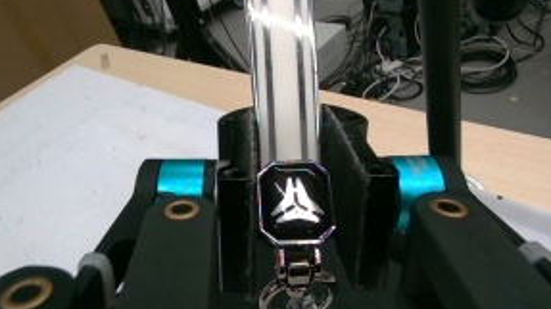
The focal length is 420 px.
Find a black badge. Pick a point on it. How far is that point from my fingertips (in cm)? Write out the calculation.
Where the fingertips would meet: pixel (278, 152), depth ≈ 11.2 cm
Black badge: pixel (292, 181), depth ≈ 9.3 cm
Forward = object depth - fingertip depth = 9.3 - 11.2 = -1.9 cm
Right of the fingertips ≈ 0.2 cm
Down from the fingertips ≈ 0.5 cm
Distance = sqrt(forward^2 + right^2 + down^2) = sqrt((-1.9)^2 + 0.2^2 + 0.5^2) = 2.0 cm
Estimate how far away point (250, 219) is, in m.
0.079
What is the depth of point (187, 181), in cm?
8.4
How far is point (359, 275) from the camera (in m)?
0.082
